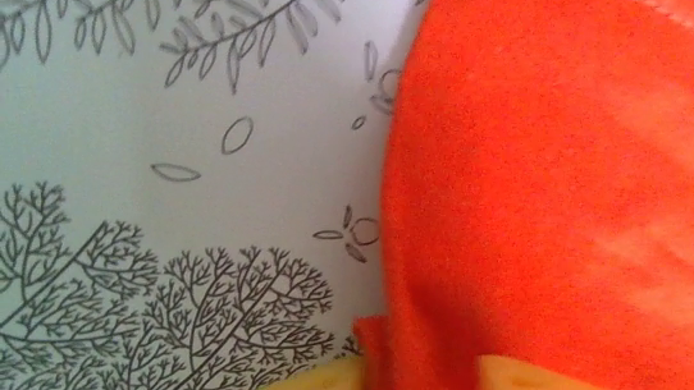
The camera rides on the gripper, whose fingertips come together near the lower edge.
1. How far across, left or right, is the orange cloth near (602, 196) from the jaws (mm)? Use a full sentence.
Centering the tool tip on the orange cloth near (602, 196) calls for a sideways translation of 39 mm right.
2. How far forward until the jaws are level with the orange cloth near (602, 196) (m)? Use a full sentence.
The forward distance from the fingertips along the gripper's axis to the orange cloth near (602, 196) is 0.028 m.
